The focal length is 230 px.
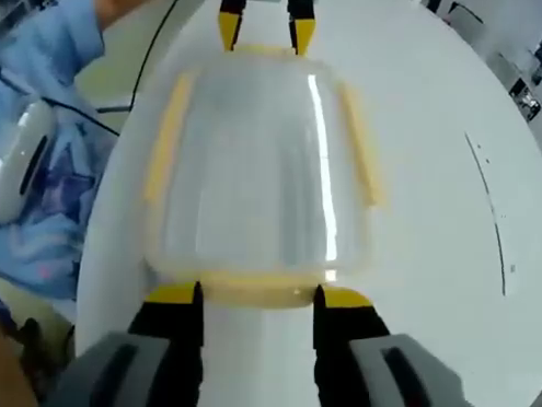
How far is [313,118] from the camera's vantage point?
0.25m

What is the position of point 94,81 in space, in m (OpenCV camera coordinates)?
(-1.123, -0.758, 0.992)

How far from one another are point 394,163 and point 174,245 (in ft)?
0.87

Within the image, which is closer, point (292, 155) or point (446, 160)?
point (292, 155)

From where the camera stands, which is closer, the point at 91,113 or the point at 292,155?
the point at 292,155

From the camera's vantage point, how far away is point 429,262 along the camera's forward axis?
0.691ft

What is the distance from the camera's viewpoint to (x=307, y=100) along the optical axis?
0.813 feet

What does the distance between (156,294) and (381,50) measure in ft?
1.82

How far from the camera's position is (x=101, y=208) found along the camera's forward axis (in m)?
0.21

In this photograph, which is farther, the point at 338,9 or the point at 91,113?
the point at 338,9

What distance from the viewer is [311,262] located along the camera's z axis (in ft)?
0.67

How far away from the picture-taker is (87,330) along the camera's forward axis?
15.5 cm

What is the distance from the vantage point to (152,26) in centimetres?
129.8

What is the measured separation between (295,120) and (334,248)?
0.473 feet

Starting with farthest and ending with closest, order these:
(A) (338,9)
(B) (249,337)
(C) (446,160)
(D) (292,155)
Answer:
(A) (338,9)
(C) (446,160)
(D) (292,155)
(B) (249,337)

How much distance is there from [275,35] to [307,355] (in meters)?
0.50

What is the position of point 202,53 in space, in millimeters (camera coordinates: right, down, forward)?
(-118, -261, 326)

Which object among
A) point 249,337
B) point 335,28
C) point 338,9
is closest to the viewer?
point 249,337

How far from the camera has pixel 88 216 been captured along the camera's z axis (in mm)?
253

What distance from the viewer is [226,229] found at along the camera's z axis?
0.691 feet

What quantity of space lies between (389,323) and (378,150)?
0.661 feet

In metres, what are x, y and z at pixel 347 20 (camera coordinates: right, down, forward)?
(0.211, -0.473, 0.438)

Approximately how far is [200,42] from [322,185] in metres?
0.36
